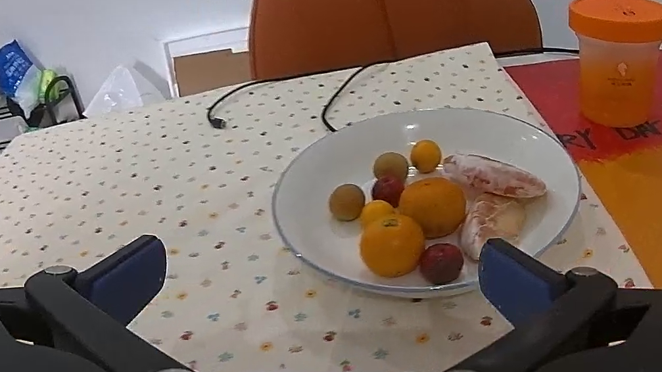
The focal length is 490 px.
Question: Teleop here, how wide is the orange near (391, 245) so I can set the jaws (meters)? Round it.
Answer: 0.04 meters wide.

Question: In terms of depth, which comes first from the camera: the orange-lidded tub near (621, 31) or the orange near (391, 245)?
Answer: That's the orange.

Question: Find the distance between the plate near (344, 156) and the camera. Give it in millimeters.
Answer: It's roughly 396 millimeters from the lens.

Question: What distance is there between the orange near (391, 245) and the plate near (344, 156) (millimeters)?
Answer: Around 125 millimeters.

